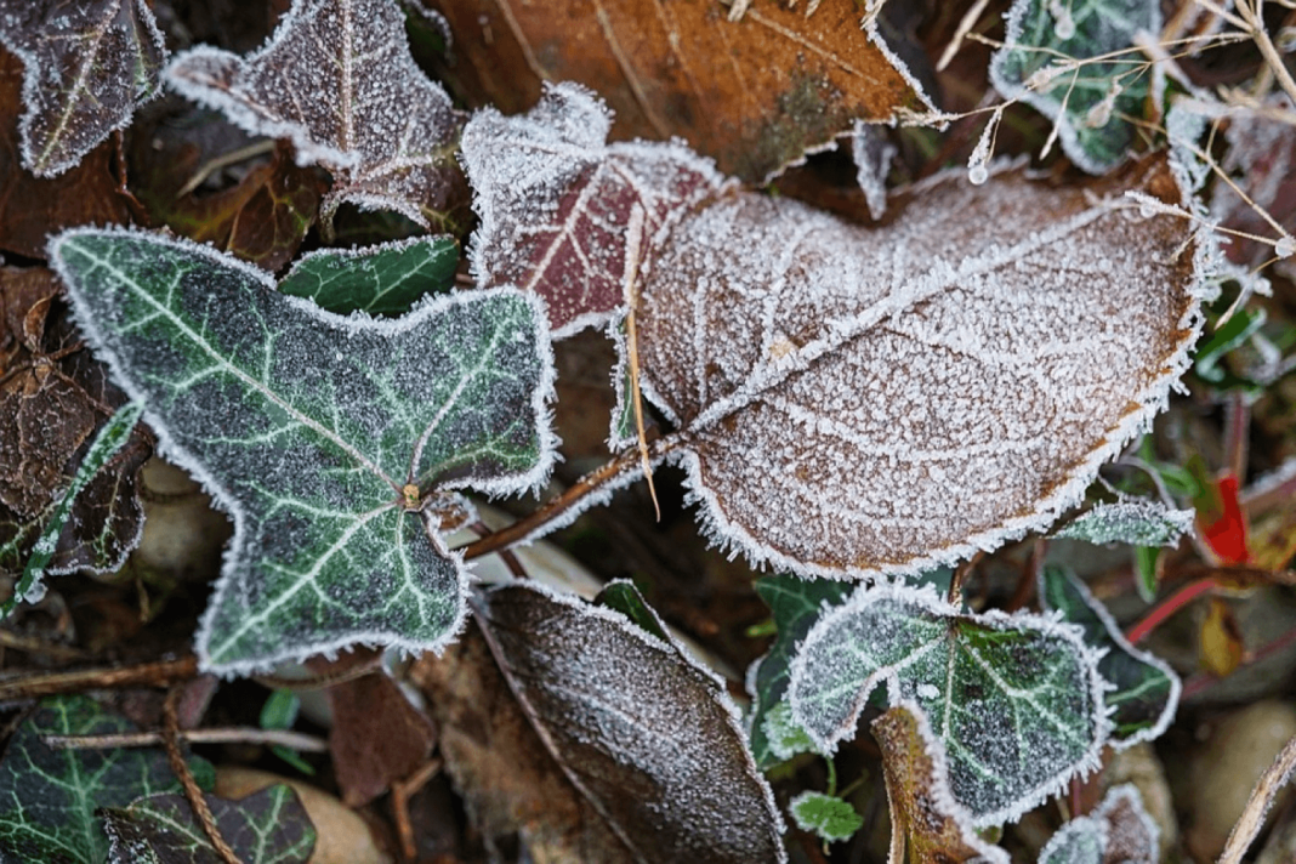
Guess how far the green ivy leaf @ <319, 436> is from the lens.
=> 15.7 cm
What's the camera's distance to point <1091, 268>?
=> 16.9 cm
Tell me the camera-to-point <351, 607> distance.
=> 15.4 cm
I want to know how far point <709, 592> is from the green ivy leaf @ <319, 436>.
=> 7.0 cm
